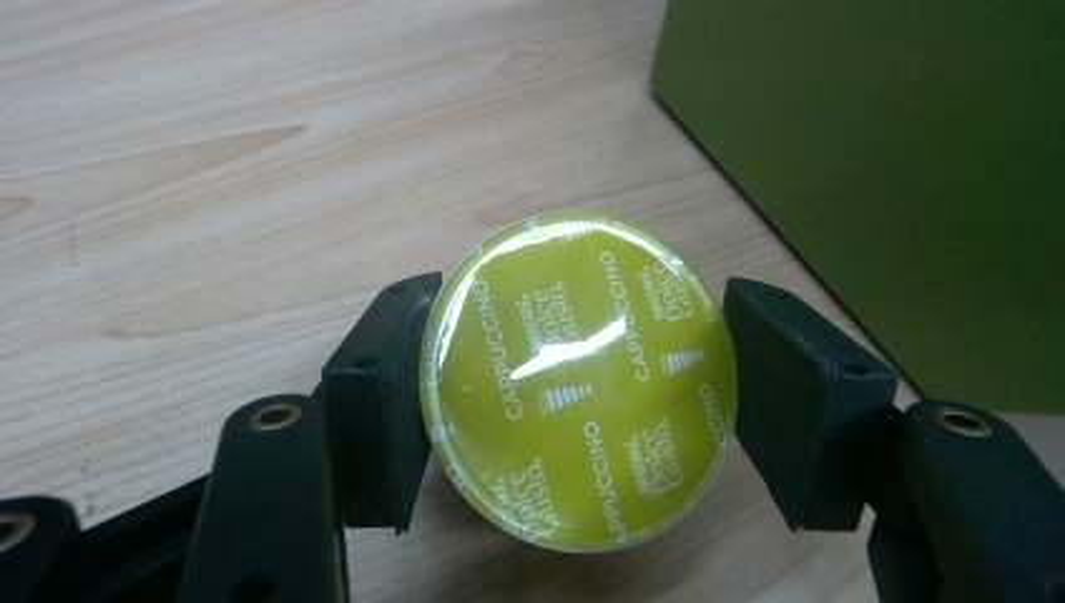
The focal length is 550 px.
Q: Ignore everything else; how wide is the round yellow-green foil-topped coffee capsule?
A: 50 mm.
